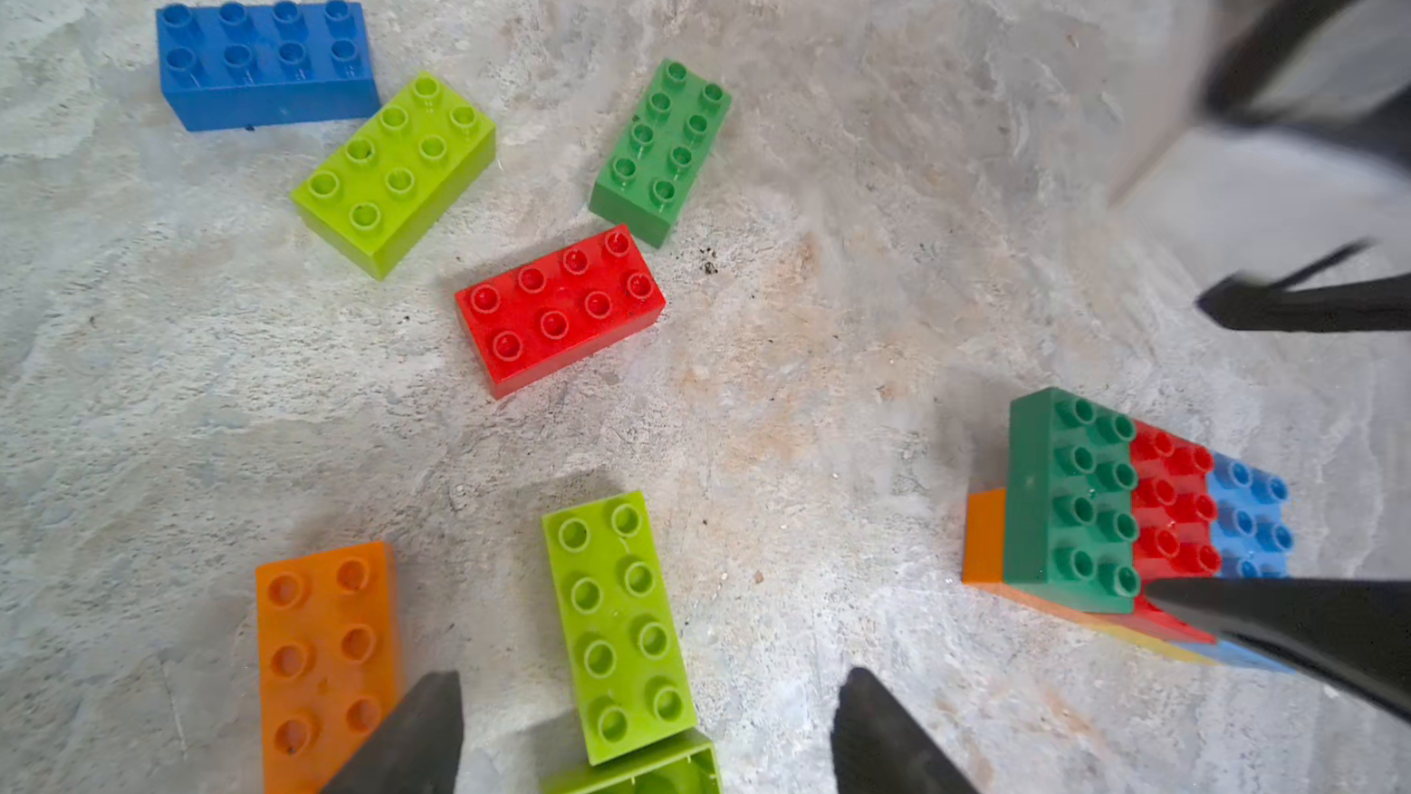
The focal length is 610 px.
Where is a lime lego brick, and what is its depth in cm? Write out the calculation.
Pixel: (422, 147)
Edge pixels: (330, 242), (464, 99)
Size in the image = sqrt((464 - 330)^2 + (242 - 99)^2) = 196 px
Real size: about 6.2 cm
Distance from the camera = focal length * real size / size in the image = 610 * 6.2 / 196 = 19.3 cm
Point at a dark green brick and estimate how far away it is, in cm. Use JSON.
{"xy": [1074, 479], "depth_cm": 20.0}
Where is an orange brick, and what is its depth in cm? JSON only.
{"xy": [325, 596], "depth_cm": 15.7}
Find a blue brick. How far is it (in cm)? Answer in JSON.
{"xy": [253, 63], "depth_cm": 19.5}
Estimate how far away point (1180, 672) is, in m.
0.23
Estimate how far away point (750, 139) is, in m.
0.26
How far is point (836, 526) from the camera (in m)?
0.21
